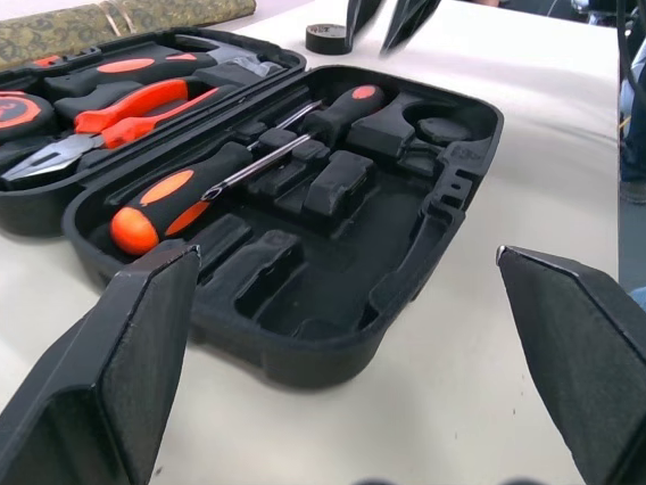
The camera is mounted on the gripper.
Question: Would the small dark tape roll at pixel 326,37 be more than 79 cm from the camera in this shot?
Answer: no

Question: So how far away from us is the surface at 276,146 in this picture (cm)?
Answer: I'd say 24.2 cm.

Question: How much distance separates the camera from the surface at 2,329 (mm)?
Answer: Roughly 160 mm from the viewpoint.

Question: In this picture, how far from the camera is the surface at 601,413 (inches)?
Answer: Looks like 2.7 in.

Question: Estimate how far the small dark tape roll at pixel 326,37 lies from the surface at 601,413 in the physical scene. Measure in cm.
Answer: It comes to 44.3 cm.

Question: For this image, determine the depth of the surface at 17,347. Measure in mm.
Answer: It's 155 mm away.

